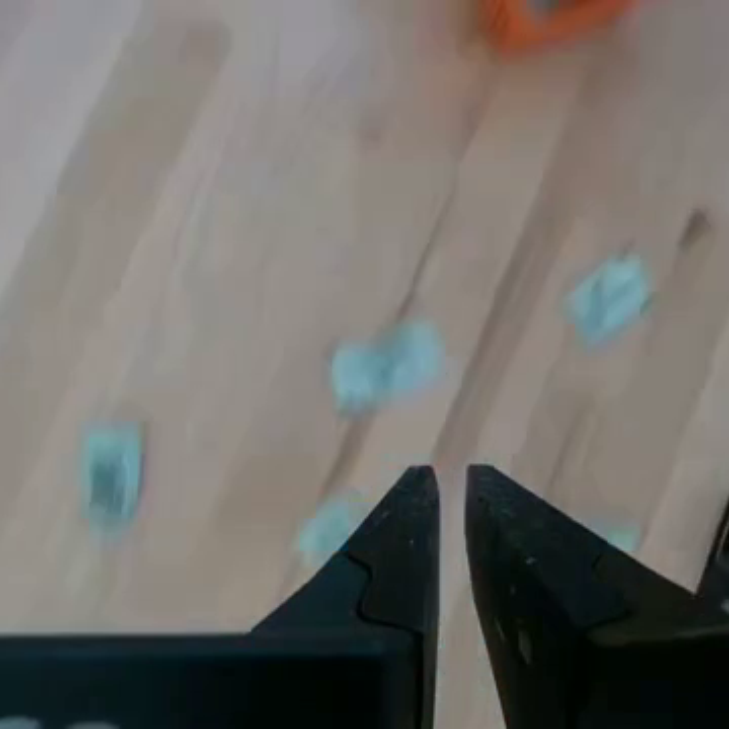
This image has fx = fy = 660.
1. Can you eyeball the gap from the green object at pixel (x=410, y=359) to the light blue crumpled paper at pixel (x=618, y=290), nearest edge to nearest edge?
7.8 cm.
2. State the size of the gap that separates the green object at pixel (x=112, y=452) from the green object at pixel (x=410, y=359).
10.1 cm.
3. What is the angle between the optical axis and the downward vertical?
9°.
